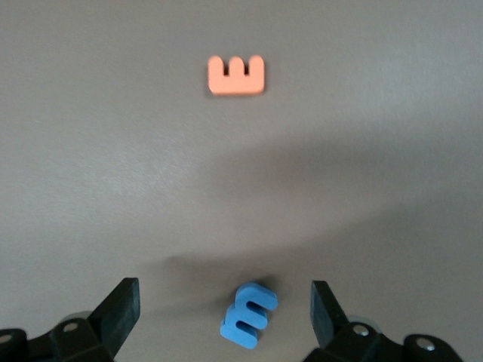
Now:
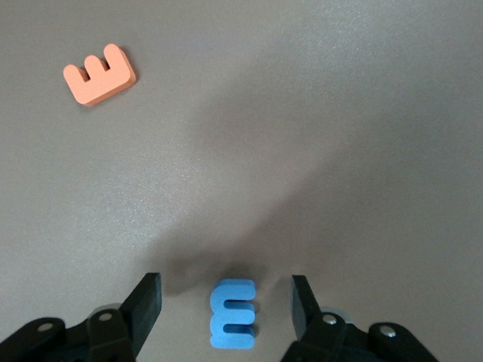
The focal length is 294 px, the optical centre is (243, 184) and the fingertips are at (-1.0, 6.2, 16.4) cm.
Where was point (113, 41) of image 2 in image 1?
[260, 53]
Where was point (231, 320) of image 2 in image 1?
[245, 319]
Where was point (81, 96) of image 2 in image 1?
[214, 84]
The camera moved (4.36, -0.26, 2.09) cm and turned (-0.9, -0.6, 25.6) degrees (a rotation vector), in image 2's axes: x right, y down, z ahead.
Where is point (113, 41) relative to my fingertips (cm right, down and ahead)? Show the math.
Same point in image 1: (260, 53)
Lens distortion: small
Without the rotation = (260, 53) rotated by (0.9, 0.6, -25.6) degrees = (203, 53)
Disparity in x = 203 - 113 = 90 px
Pixels from centre = 203 - 243 = -40 px
Depth = (focal length * move right - pixels from centre * move ahead) / disparity = (294 * 4.36 - (-40) * 2.09) / 90 = (1281.84 - (-83.6)) / 90 = 1365.44 / 90 = 15.2 cm
Right of the camera = (x - centre x) * depth / focal length = (113 - 243) * 15.2 / 294 = -6.7 cm
Down from the camera = (y - centre y) * depth / focal length = (41 - 184) * 15.2 / 294 = -7.4 cm
Offset = (right, down, depth) - fingertips = (-6.7, -7.4, 15.2) - (-1.0, 6.2, 16.4) = (-5.7, -13.6, -1.2) cm
If I closed now, would that point be between the fingertips? no
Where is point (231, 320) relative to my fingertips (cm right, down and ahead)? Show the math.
Same point in image 1: (245, 319)
Lens distortion: small
Without the rotation = (245, 319) rotated by (0.9, 0.6, -25.6) degrees = (305, 299)
Disparity in x = 305 - 231 = 74 px
Pixels from centre = 305 - 243 = 62 px
Depth = (focal length * move right - pixels from centre * move ahead) / disparity = (294 * 4.36 - 62 * 2.09) / 74 = (1281.84 - 129.58) / 74 = 1152.26 / 74 = 15.6 cm
Right of the camera = (x - centre x) * depth / focal length = (231 - 243) * 15.6 / 294 = -0.6 cm
Down from the camera = (y - centre y) * depth / focal length = (320 - 184) * 15.6 / 294 = 7.2 cm
Offset = (right, down, depth) - fingertips = (-0.6, 7.2, 15.6) - (-1.0, 6.2, 16.4) = (0.4, 1.0, -0.8) cm
If I closed now, would that point be between the fingertips? yes
